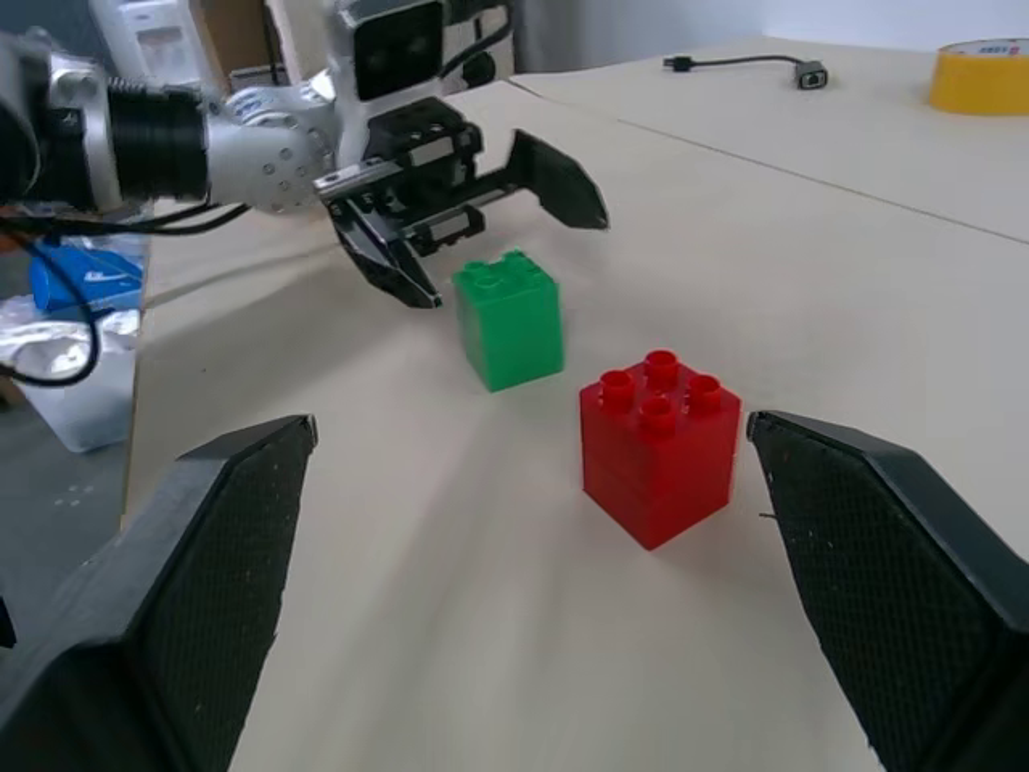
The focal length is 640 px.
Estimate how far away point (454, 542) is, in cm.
18.6
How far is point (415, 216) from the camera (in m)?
0.288
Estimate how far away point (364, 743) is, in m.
0.140
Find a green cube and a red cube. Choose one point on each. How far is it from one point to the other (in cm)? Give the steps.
Green cube: at (508, 309), depth ≈ 22.9 cm
Red cube: at (660, 418), depth ≈ 15.4 cm
Offset in the image plane ≈ 5.1 cm
Depth offset = 22.9 − 15.4 = 7.5 cm
Distance = √(offset in the image plane² + depth offset²) = √(5.1² + 7.5²) = 9.1 cm
